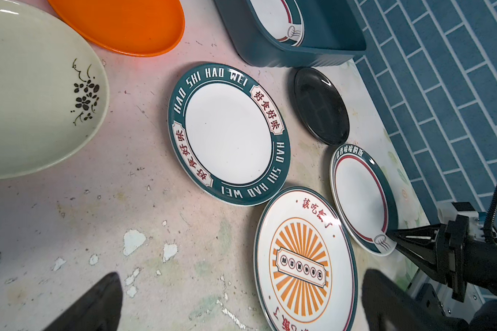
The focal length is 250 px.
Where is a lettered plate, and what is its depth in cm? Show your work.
Pixel: (229, 138)
Endpoints: (200, 65), (256, 204)
Size in the image = sqrt((256 - 200)^2 + (204 - 65)^2) = 150 px
Real size: about 17.9 cm
Depth = focal length * real size / size in the image = 250 * 17.9 / 150 = 29.8 cm
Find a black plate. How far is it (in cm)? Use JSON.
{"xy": [320, 104], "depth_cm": 46.6}
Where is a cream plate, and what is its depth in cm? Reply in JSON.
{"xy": [12, 110], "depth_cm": 20.5}
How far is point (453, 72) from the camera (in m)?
0.566
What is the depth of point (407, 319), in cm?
6.7
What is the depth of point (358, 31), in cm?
53.9
